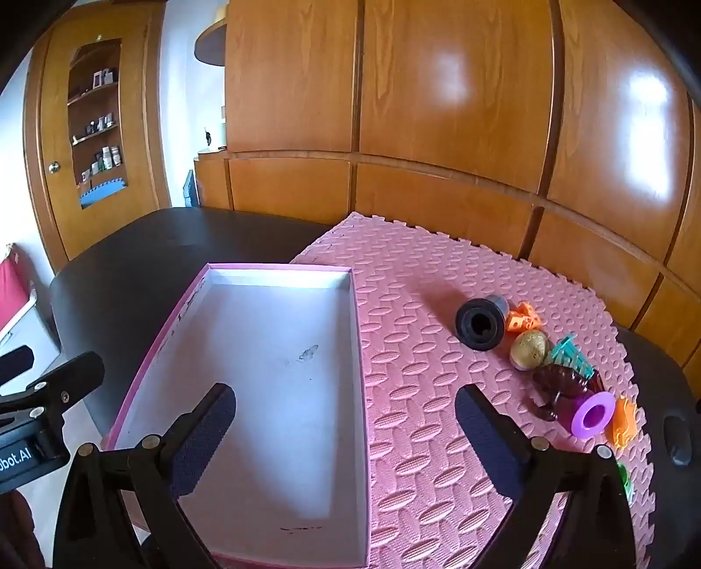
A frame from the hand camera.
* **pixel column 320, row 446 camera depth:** 177 mm
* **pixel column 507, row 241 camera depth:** 462 mm
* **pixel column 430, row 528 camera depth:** 129 mm
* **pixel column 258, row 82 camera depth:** 459 mm
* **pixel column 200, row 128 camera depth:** 1146 mm
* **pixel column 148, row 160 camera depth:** 1296 mm
